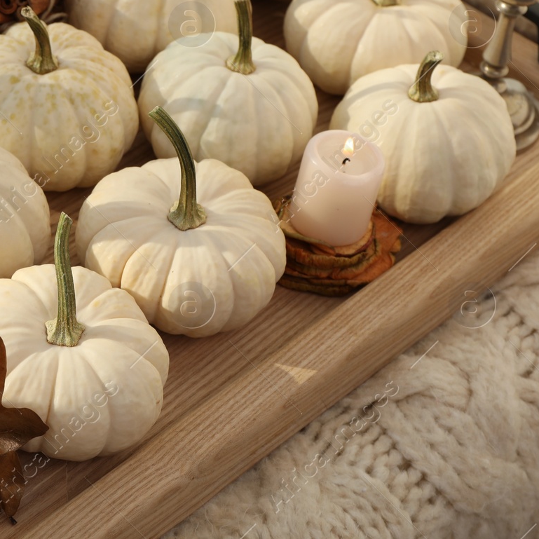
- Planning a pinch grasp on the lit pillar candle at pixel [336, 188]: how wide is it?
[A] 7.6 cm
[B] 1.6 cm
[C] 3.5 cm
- [C]
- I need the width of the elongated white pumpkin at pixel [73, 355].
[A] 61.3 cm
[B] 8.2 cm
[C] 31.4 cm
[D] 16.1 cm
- [B]
